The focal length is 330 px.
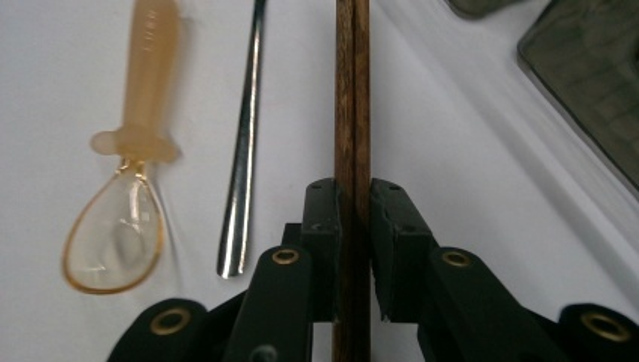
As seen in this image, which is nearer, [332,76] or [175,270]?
[175,270]

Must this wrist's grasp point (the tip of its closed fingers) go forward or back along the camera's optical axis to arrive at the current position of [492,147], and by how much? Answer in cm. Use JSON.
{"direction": "forward", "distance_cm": 1.9}

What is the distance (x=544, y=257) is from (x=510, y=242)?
1.3 cm

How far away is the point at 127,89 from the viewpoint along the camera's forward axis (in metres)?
0.139

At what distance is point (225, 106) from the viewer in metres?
0.138

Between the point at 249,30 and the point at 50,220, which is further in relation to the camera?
the point at 249,30

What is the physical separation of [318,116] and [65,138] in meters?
0.104

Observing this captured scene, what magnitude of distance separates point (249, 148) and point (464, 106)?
91mm

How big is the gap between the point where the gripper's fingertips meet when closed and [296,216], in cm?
2.0

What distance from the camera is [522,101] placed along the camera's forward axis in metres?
0.138

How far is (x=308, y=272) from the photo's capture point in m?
0.063

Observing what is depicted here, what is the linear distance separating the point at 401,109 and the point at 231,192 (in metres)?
0.077

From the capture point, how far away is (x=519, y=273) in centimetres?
11.3

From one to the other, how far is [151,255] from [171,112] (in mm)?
60

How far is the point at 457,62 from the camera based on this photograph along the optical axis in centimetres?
14.6

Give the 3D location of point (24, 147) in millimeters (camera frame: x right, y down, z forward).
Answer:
(-119, -14, 131)

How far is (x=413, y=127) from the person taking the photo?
0.134m

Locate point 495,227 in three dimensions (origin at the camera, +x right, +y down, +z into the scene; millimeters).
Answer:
(64, 17, 119)

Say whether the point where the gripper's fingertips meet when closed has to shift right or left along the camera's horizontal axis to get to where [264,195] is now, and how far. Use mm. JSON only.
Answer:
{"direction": "left", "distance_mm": 30}

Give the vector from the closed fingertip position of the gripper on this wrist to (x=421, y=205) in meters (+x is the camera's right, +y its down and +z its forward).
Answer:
(0.029, 0.003, 0.010)

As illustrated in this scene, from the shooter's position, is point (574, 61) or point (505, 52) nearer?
point (574, 61)

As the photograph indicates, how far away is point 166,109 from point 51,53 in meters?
0.066

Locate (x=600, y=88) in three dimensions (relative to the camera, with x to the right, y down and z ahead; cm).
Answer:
(10.2, -3.4, 11.8)

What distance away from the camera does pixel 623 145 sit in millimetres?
120

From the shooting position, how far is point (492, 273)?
0.062m
